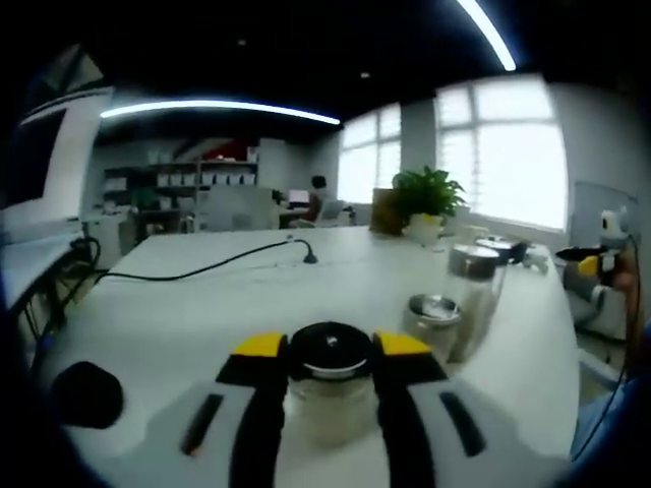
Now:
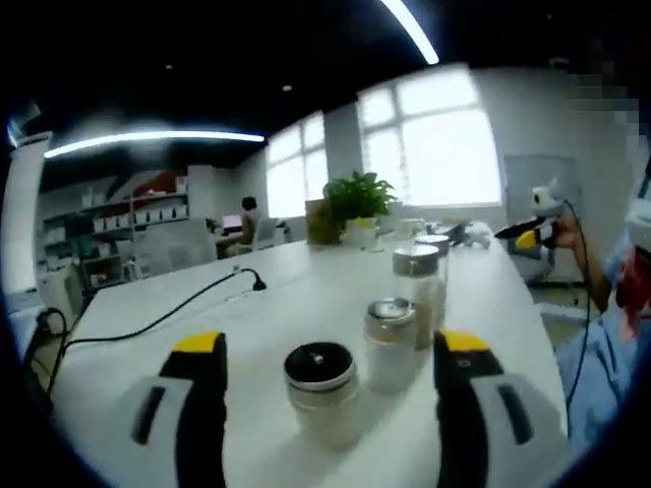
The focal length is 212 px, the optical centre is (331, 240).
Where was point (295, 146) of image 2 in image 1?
[370, 134]
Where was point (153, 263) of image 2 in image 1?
[211, 222]
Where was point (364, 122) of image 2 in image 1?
[441, 120]
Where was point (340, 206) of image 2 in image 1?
[407, 199]
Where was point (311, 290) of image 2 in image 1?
[360, 275]
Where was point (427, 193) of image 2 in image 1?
[495, 204]
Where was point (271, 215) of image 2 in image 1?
[339, 197]
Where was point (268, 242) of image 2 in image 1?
[331, 222]
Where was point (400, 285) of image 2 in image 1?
[451, 285]
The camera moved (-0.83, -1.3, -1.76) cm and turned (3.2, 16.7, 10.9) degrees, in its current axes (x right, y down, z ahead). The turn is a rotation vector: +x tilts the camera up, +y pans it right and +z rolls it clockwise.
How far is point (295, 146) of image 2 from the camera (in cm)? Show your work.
Match in image 1: (370, 134)
Lens distortion: too large to triangulate
Depth ≈ 370.8 cm
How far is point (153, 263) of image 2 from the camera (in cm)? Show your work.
Match in image 1: (211, 222)
Lens distortion: too large to triangulate
Depth ≈ 98.1 cm
